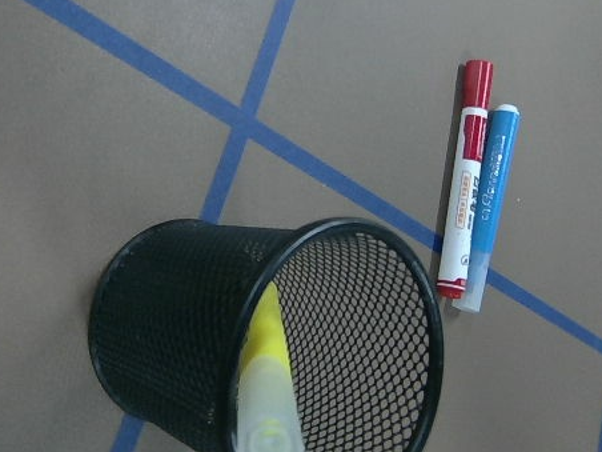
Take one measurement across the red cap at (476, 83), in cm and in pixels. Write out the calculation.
Physical size ≈ 2.9 cm
Opposite edges: (474, 106), (479, 61)
Size in the image = √((479 - 474)² + (106 - 61)²) = 45 px
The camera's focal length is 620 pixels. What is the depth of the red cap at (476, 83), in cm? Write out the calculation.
Distance = focal length × physical size / size in the image = 620 × 2.9 / 45 = 40.0 cm
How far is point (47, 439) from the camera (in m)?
0.224
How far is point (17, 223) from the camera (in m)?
0.222
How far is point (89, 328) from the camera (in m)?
0.235
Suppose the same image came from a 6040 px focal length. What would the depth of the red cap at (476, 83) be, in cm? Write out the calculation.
Distance = focal length × physical size / size in the image = 6040 × 2.9 / 45 = 389.2 cm
